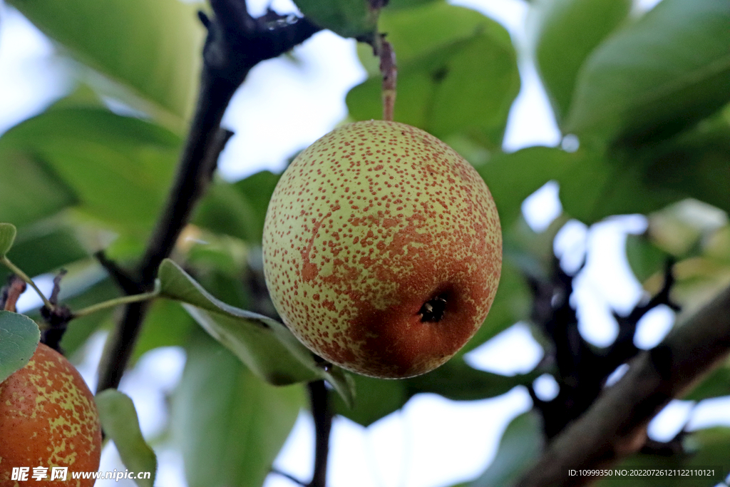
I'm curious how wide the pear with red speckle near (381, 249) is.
Approx. 6.8 cm.

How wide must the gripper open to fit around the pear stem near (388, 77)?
Approx. 0.4 cm.

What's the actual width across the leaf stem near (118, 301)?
Approx. 0.2 cm.

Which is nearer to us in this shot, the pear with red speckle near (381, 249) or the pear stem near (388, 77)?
The pear with red speckle.

